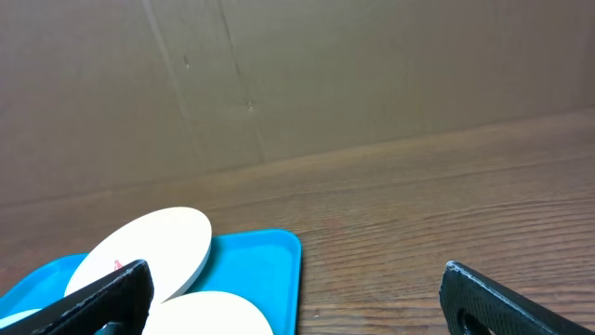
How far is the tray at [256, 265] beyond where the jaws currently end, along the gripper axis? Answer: 210 millimetres
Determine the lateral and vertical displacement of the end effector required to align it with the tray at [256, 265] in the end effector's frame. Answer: Left by 48 millimetres, down by 190 millimetres
